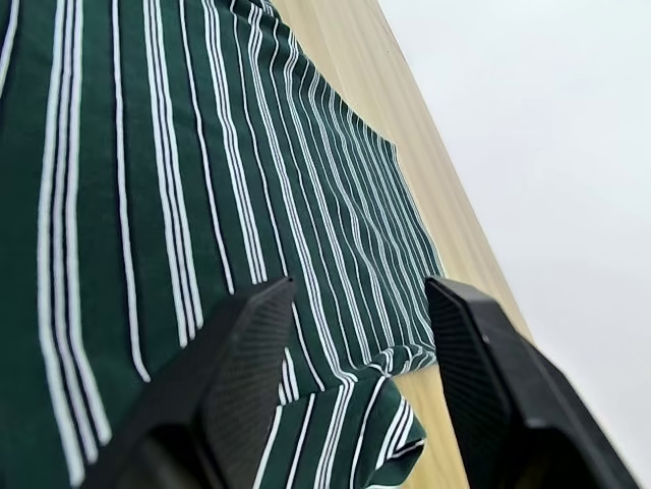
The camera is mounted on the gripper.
How far is pixel (141,215) from me, looking through this camera?
Pixel (141,215) sits about 13.7 cm away.
I need the depth offset of pixel (525,61) relative to pixel (314,440), please.
Pixel (525,61) is farther by 48.5 cm.
In three-dimensional space, how far apart are pixel (98,395) and pixel (166,358)?
Roughly 2.5 cm in a straight line.
Along the viewing direction, how far away is pixel (98,395)?
That's 10.0 cm.
Does the camera see pixel (28,264) from a shorter distance than pixel (344,306)?
yep
distance from camera to pixel (166,358)?
I'd say 12.1 cm.
